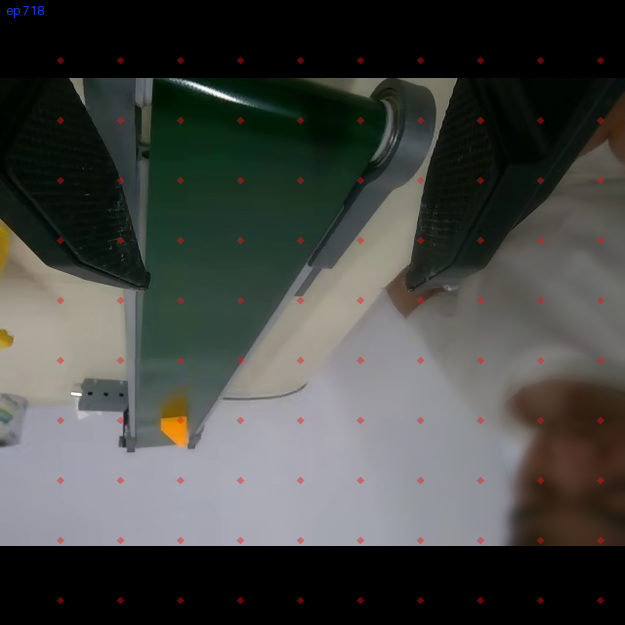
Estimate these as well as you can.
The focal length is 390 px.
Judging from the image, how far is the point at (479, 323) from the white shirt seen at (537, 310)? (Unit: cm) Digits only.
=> 9.5
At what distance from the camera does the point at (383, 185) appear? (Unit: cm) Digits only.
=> 15.2
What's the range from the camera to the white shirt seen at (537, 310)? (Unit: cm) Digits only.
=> 49.6
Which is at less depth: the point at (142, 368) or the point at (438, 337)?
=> point at (142, 368)
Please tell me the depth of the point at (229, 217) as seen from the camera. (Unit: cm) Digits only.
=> 16.0
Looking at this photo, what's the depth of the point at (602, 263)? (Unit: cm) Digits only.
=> 44.4
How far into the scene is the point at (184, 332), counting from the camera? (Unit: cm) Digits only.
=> 26.4
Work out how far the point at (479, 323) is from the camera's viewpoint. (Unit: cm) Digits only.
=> 58.1
